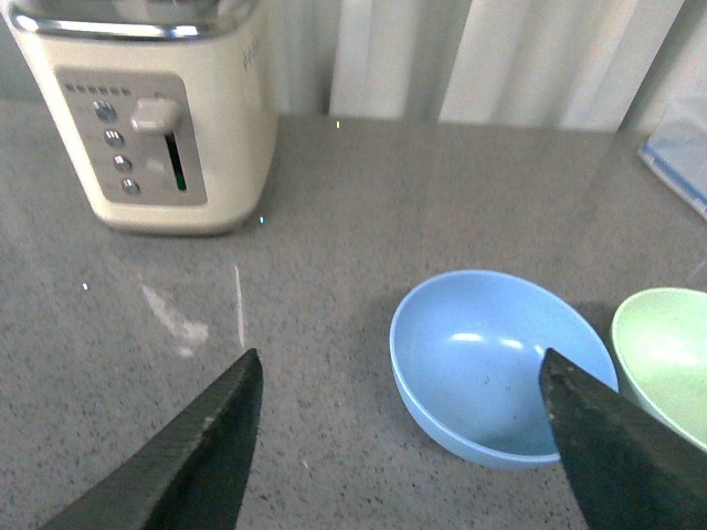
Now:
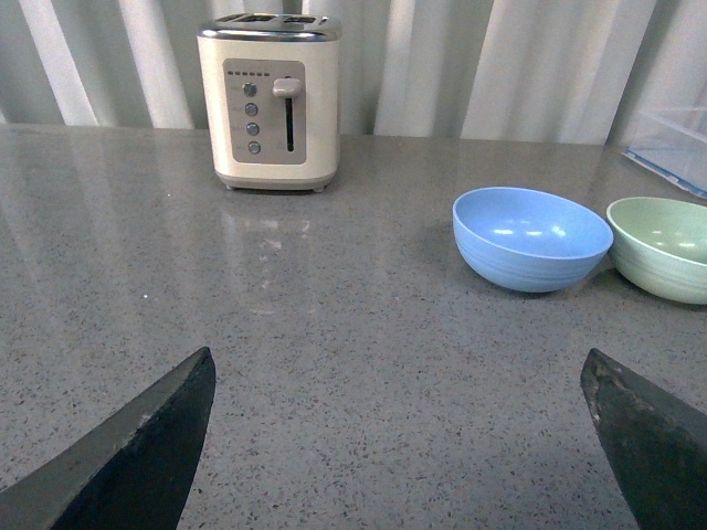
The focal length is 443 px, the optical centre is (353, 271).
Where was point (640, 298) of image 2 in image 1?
hidden
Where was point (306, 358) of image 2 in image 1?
out of view
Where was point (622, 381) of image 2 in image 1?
on the gripper
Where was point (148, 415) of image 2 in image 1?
on the gripper
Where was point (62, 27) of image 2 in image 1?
out of view
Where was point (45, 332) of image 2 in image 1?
out of view
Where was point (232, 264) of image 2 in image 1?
[84, 388]
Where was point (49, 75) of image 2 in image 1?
out of view
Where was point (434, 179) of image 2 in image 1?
[394, 200]
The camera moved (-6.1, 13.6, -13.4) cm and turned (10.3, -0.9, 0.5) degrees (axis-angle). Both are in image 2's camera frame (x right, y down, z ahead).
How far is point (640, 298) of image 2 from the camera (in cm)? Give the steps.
In image 1: hidden, so can't triangulate
Depth ≈ 38.5 cm
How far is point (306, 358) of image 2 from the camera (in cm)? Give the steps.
In image 1: out of view, so can't triangulate
Depth ≈ 30.8 cm
